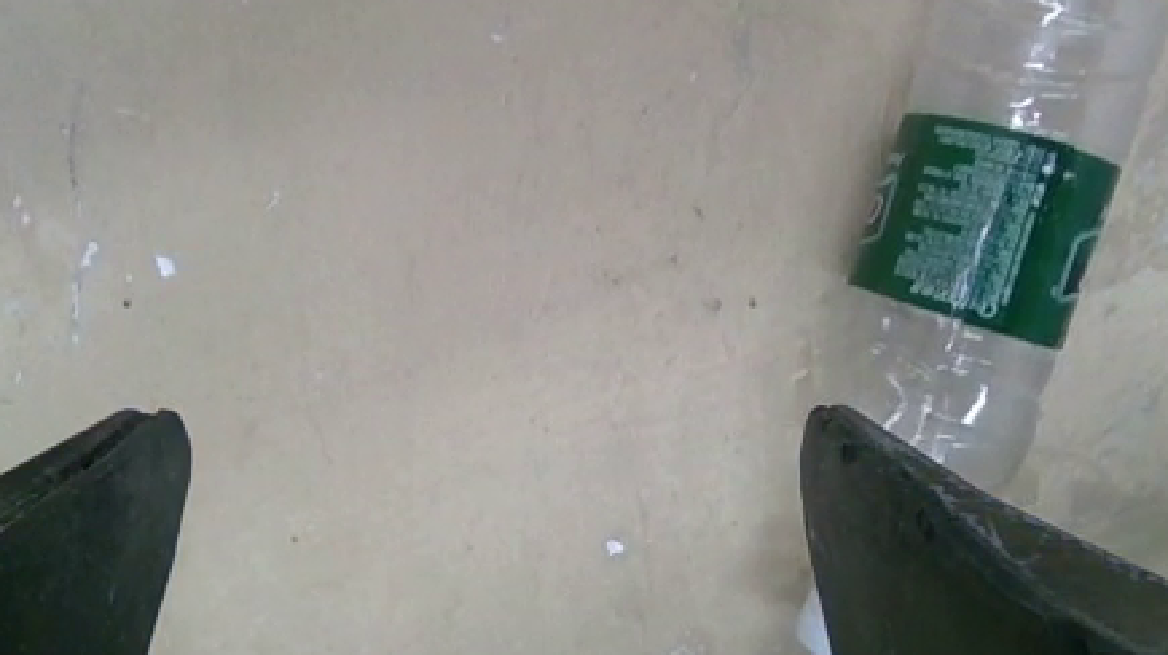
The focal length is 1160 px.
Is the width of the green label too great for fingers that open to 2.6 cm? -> yes
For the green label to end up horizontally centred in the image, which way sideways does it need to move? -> left
